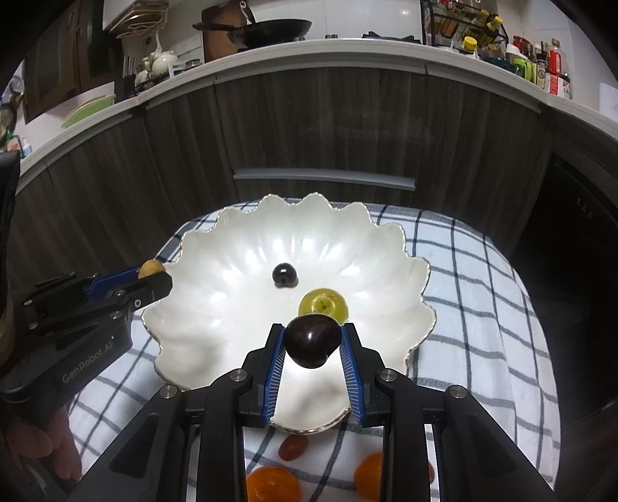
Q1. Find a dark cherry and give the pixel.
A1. (284, 274)

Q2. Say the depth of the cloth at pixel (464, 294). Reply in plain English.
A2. It's about 10.2 inches away.

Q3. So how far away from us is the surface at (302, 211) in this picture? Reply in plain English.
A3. I'd estimate 12.7 inches.

